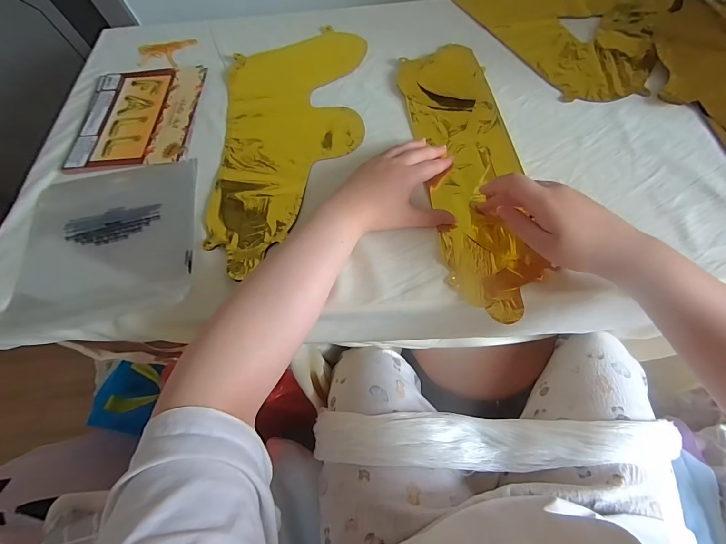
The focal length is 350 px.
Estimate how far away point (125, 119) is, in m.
0.521
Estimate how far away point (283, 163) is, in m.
0.486
